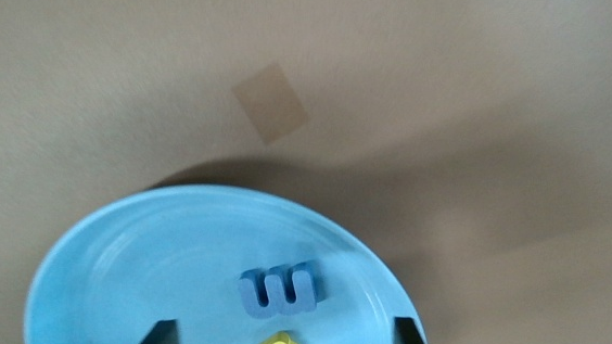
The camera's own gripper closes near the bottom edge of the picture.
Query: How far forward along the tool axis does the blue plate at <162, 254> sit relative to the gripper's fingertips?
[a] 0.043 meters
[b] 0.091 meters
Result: [a]
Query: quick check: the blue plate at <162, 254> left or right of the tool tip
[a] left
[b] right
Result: [a]
